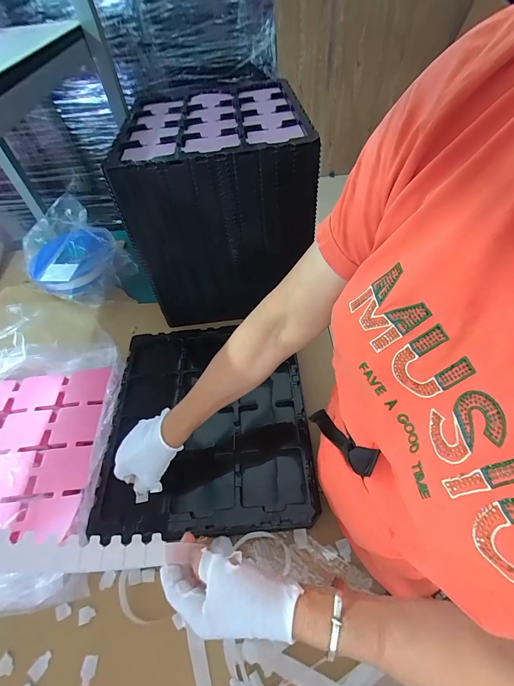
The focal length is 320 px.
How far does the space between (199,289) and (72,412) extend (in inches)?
13.73

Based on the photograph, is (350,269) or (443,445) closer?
(443,445)

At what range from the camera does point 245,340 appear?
0.388 meters

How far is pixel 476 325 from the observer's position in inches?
7.06

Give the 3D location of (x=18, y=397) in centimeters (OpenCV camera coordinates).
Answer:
(-48.5, 11.1, 64.4)

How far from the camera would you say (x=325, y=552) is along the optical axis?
17.92 inches

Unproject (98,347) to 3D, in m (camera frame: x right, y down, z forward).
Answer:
(-0.344, 0.010, 0.689)

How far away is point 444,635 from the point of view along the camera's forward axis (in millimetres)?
257

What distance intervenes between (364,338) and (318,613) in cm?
24.7

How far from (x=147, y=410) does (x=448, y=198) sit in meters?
0.541

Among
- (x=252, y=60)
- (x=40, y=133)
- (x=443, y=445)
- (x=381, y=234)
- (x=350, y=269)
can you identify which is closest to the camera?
(x=443, y=445)

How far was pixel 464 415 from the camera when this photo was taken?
0.627 feet

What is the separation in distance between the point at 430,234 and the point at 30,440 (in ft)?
2.254

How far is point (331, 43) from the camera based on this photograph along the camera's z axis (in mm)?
2056

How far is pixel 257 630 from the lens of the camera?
282mm

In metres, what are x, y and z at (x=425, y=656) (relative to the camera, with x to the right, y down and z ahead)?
(0.133, 0.248, 0.251)

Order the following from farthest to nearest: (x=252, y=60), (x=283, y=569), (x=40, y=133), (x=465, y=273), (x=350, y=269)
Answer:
(x=40, y=133)
(x=252, y=60)
(x=283, y=569)
(x=350, y=269)
(x=465, y=273)

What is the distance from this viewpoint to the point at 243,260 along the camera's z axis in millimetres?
665

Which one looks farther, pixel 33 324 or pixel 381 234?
pixel 33 324

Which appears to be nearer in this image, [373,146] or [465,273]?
[465,273]

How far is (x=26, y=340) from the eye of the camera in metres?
0.623

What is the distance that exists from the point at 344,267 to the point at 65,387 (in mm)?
605

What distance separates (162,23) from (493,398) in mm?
988
